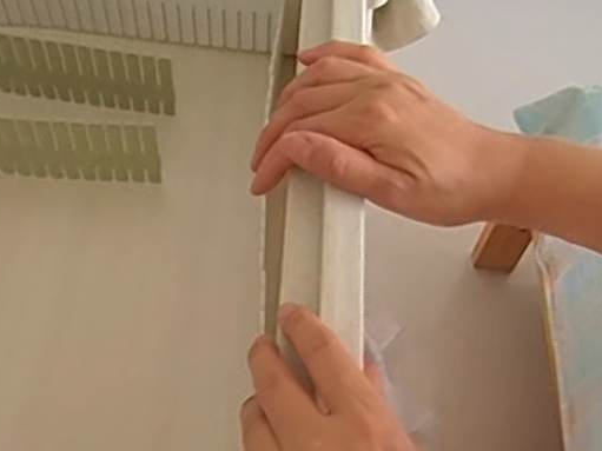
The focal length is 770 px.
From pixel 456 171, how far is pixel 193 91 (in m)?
0.318

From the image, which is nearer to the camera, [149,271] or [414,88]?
[414,88]

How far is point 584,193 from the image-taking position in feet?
1.204

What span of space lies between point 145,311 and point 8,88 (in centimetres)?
23.4

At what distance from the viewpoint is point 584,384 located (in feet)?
3.183

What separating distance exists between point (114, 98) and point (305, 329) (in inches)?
13.70

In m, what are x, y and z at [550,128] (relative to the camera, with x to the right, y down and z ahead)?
(0.374, -0.146, 1.167)

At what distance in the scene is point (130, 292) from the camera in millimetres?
536

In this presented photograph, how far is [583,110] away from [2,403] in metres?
0.900

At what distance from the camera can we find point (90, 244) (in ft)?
1.819

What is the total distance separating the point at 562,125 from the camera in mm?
1152

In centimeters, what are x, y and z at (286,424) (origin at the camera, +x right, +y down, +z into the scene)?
(-0.6, 7.6, 30.4)

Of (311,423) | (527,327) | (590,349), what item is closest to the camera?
(311,423)

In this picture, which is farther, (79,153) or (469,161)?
(79,153)

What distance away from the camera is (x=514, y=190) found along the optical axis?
0.374 metres

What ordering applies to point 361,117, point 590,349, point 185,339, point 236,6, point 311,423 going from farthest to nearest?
1. point 590,349
2. point 236,6
3. point 185,339
4. point 361,117
5. point 311,423

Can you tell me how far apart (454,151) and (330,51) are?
0.090 meters

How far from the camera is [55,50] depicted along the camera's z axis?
0.574m

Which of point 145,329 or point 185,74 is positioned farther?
point 185,74

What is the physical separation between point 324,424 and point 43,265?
1.039ft

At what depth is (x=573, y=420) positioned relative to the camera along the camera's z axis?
980 millimetres

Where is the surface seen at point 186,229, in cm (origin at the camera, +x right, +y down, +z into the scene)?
(-8.6, 0.2, 57.4)

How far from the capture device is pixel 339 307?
350 mm
